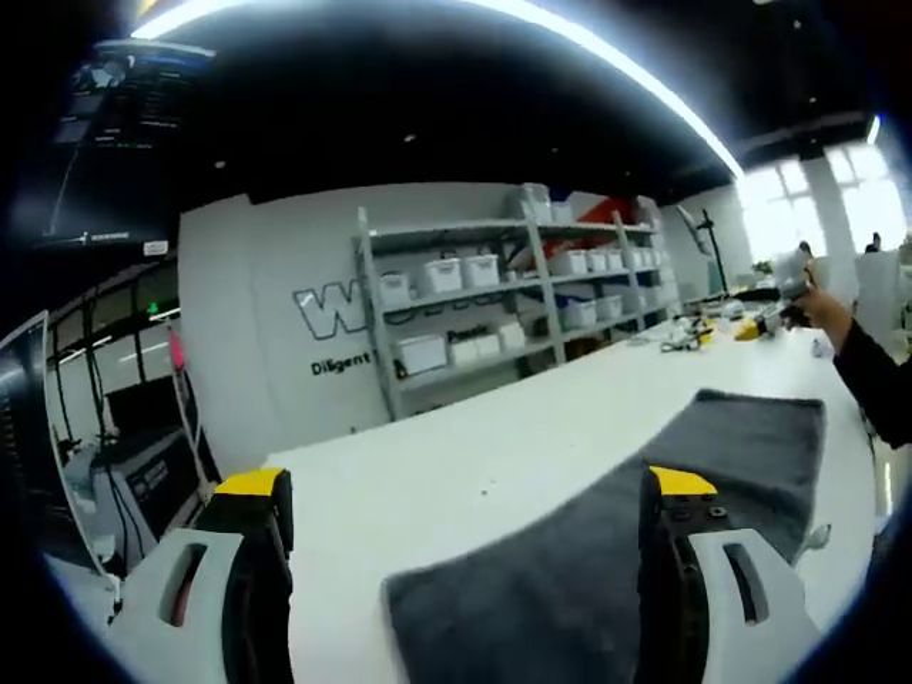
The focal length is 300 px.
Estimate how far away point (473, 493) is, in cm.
45.6
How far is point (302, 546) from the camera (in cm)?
33.9
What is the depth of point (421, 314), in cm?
280.1
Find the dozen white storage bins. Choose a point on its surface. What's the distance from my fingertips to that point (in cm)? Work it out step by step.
Where the fingertips would meet: pixel (455, 457), depth ≈ 12.4 cm
Dozen white storage bins: pixel (442, 275), depth ≈ 219.4 cm
Ahead = object depth - fingertip depth = 219.4 - 12.4 = 207.0 cm
Right of the fingertips ≈ -13.4 cm
Down from the fingertips ≈ -52.8 cm
Total distance = √(ahead² + right² + down²) = √(207.0² + (-13.4)² + (-52.8)²) = 214.0 cm
